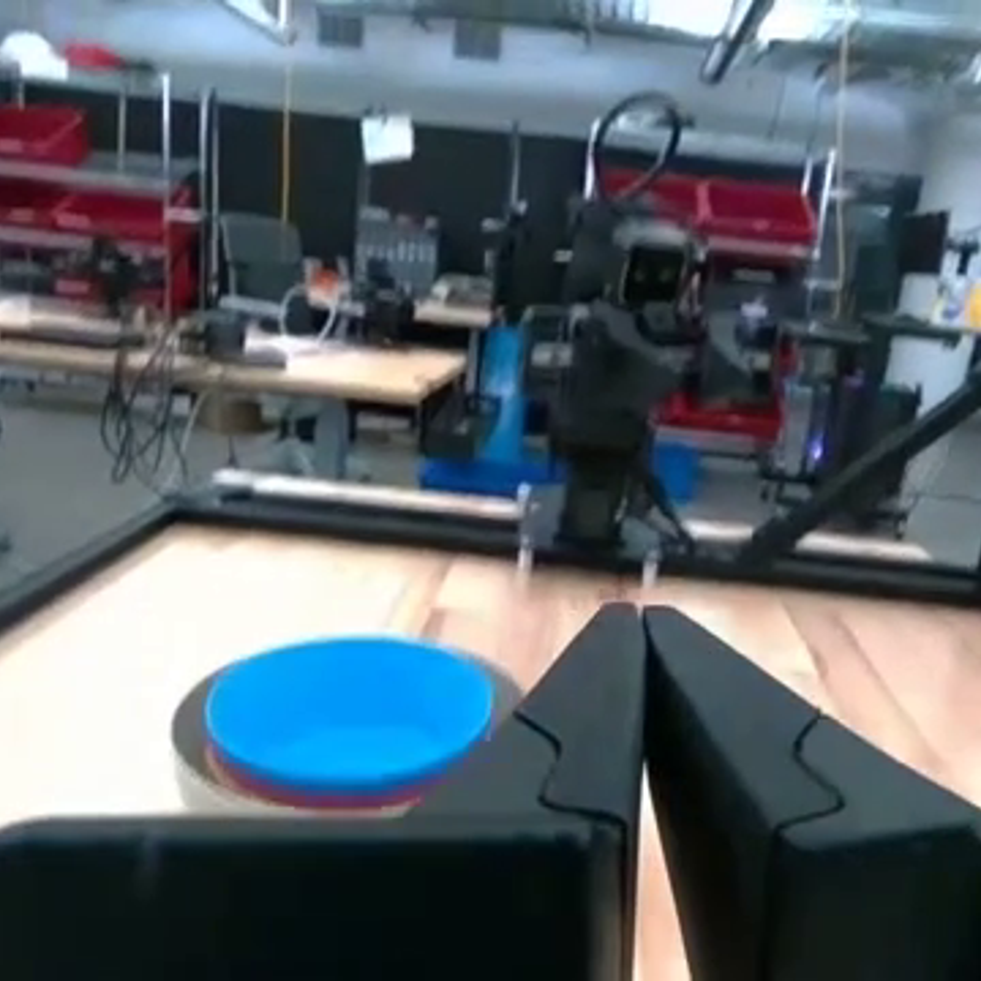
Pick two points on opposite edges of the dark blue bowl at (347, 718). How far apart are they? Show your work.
Real size ≈ 11.6 cm
Edges: (205, 718), (489, 718)
Apparent size = 489 - 205 = 284 px
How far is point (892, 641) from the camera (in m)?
0.687
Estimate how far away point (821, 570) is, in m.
0.778
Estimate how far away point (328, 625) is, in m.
0.604
